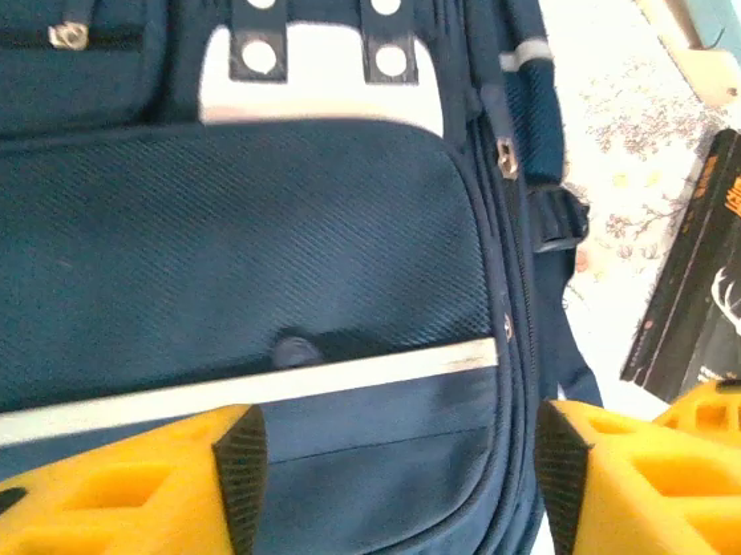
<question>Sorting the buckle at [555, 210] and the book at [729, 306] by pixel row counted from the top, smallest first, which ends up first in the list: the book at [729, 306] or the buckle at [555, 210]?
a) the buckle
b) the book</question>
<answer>a</answer>
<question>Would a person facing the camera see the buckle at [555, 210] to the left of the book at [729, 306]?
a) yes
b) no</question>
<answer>b</answer>
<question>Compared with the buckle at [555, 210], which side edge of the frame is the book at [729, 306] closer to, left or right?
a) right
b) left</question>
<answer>a</answer>
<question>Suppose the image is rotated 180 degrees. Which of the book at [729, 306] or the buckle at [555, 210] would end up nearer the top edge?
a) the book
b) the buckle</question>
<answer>a</answer>
